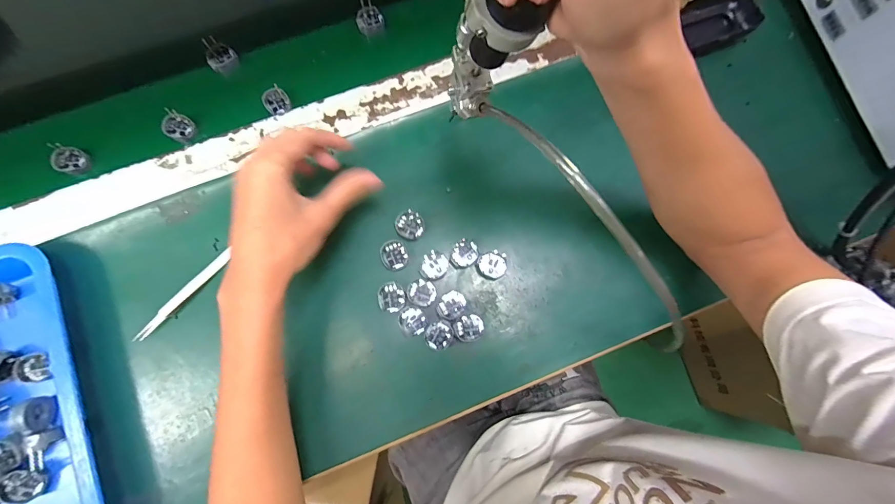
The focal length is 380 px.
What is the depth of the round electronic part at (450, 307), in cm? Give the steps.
Edge pixels: (452, 290), (452, 321)
Actual size: about 2.9 cm
Size in the image = 321 - 290 = 31 px
Distance = focal length * actual size / size in the image = 380 * 2.9 / 31 = 35.5 cm
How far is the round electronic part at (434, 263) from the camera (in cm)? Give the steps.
Edge pixels: (434, 250), (434, 280)
Actual size: about 2.9 cm
Size in the image = 280 - 250 = 30 px
Distance = focal length * actual size / size in the image = 380 * 2.9 / 30 = 36.7 cm
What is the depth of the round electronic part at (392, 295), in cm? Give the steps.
Edge pixels: (392, 281), (392, 313)
Actual size: about 3.0 cm
Size in the image = 313 - 281 = 32 px
Distance = focal length * actual size / size in the image = 380 * 3.0 / 32 = 35.6 cm
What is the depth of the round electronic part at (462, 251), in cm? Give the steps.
Edge pixels: (463, 238), (463, 268)
Actual size: about 2.9 cm
Size in the image = 268 - 238 = 30 px
Distance = focal length * actual size / size in the image = 380 * 2.9 / 30 = 36.7 cm
